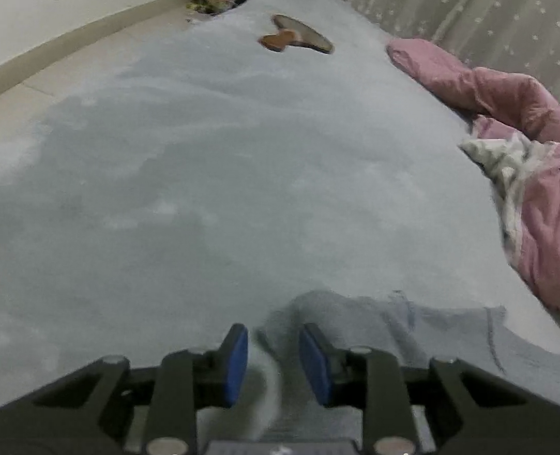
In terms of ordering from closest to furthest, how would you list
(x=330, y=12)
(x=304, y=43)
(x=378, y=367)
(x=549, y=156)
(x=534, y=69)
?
(x=378, y=367) → (x=549, y=156) → (x=304, y=43) → (x=330, y=12) → (x=534, y=69)

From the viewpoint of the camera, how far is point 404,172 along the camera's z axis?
1.456ft

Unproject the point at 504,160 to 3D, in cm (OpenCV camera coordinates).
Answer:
(40.9, -12.6, 61.0)

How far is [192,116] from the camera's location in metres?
0.292

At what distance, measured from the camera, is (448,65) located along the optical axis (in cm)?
91.4

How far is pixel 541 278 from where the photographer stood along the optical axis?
1.328ft

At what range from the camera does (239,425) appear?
0.147m

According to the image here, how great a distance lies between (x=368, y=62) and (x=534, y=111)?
395 millimetres

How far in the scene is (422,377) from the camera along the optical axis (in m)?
0.087

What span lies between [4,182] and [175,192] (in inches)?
4.09

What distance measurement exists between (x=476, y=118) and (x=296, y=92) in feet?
1.969

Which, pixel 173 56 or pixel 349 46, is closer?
pixel 173 56

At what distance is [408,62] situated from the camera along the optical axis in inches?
35.87

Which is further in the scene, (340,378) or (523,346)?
(523,346)

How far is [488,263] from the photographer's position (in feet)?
1.300

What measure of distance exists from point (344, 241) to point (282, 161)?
85 mm

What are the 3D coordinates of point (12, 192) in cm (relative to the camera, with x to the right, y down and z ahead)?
(-14.1, -2.0, 16.7)

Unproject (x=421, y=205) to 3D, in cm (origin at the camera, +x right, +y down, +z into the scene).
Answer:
(15.7, -2.5, 40.7)

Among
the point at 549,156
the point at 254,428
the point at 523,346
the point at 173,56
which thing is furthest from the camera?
the point at 549,156

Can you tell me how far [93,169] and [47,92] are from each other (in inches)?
39.91

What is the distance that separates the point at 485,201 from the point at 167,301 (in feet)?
1.692

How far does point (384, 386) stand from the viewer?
3.06 inches

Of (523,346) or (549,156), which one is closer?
(523,346)
